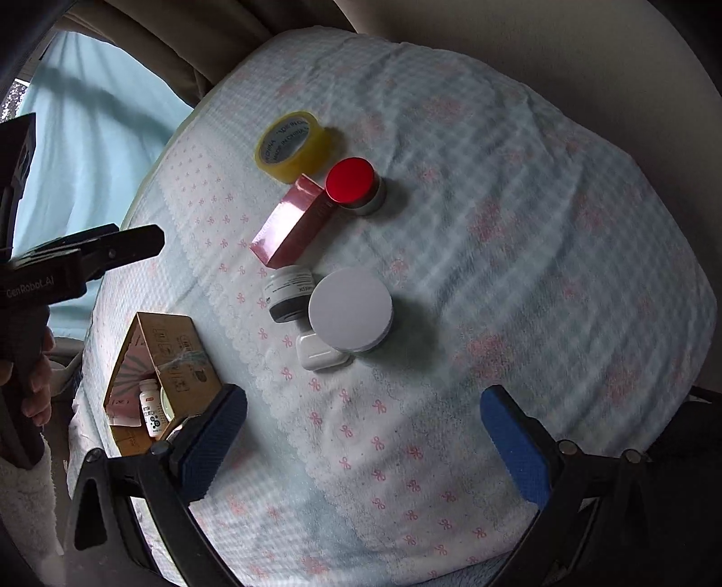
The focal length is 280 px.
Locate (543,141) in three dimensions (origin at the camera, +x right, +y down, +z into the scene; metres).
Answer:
(0.191, -0.177, 0.204)

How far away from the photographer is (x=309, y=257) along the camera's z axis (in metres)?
0.302

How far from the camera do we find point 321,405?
280mm

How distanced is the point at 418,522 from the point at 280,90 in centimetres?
64.1

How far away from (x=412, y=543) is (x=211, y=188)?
578 millimetres

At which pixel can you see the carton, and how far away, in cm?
[174, 361], 29.5 cm

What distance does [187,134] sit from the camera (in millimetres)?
447

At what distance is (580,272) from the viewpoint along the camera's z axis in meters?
0.188

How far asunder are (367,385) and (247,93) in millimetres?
563

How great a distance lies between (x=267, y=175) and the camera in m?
0.337

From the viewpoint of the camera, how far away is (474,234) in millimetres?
230

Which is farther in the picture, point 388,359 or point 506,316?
point 388,359

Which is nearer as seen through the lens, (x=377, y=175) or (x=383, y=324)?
(x=383, y=324)

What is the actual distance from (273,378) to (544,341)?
0.288 meters

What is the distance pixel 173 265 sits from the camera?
0.405 meters

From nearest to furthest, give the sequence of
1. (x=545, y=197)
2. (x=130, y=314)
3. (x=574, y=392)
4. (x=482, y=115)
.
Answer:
(x=574, y=392), (x=545, y=197), (x=482, y=115), (x=130, y=314)

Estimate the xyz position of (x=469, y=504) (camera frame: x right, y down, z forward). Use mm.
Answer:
(104, 189, 203)

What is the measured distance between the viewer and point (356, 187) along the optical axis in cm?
24.5
